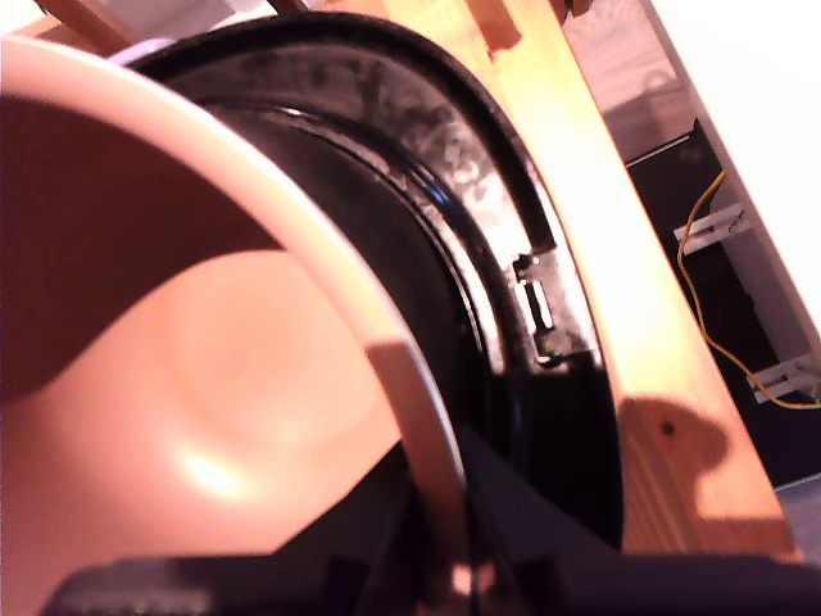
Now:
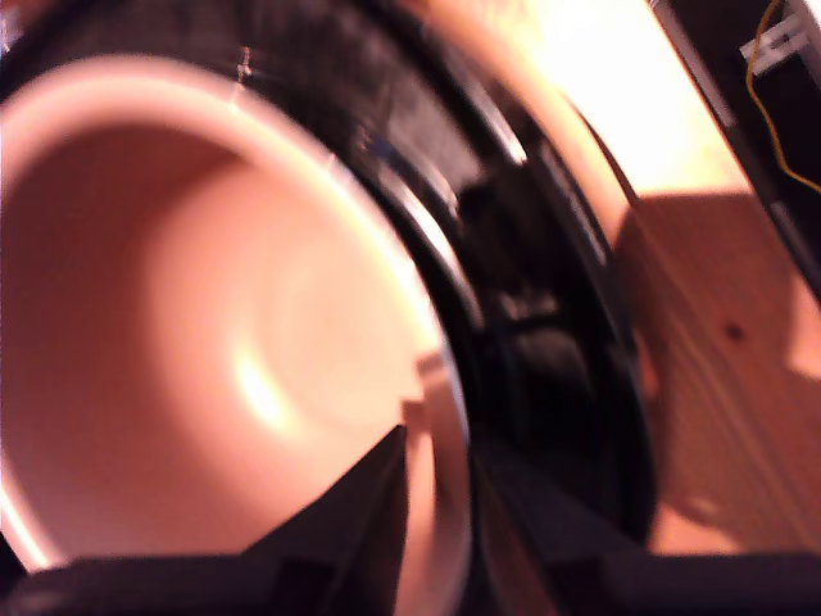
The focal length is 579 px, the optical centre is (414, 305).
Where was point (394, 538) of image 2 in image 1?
on the gripper
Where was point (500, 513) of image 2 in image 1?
on the gripper
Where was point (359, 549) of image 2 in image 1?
on the gripper
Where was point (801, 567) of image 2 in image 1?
on the gripper
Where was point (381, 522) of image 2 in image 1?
on the gripper
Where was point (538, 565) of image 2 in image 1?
on the gripper
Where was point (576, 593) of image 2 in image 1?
on the gripper
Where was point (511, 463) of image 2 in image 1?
on the gripper
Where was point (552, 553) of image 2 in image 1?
on the gripper
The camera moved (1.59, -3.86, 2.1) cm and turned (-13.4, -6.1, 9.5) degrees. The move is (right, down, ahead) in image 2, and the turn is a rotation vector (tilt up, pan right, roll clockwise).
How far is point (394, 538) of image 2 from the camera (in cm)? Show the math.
In image 1: it moves with the camera, so can't triangulate
Estimated depth ~ 11.0 cm
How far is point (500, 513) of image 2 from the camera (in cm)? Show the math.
In image 1: it moves with the camera, so can't triangulate
Estimated depth ~ 9.8 cm
